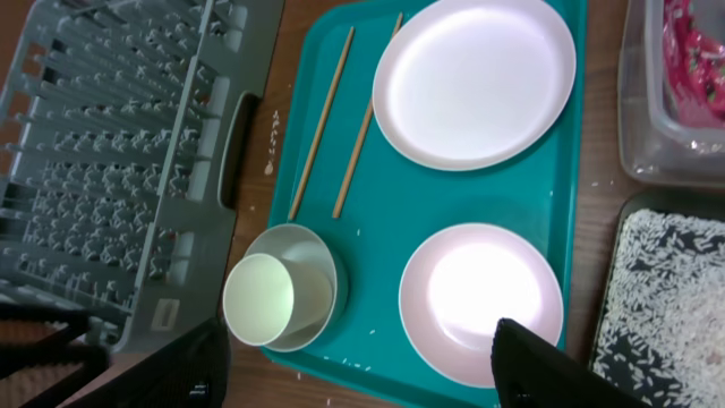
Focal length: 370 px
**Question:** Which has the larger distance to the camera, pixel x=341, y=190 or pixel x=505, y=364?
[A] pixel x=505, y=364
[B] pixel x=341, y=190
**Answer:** B

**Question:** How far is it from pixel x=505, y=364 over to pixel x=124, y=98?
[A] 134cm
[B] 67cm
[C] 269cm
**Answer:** B

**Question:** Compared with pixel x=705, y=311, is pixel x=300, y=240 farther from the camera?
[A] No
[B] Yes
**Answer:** B

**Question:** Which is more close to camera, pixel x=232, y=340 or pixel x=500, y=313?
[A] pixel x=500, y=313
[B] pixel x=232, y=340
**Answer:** A

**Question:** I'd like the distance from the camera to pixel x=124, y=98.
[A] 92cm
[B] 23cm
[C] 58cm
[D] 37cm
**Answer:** C

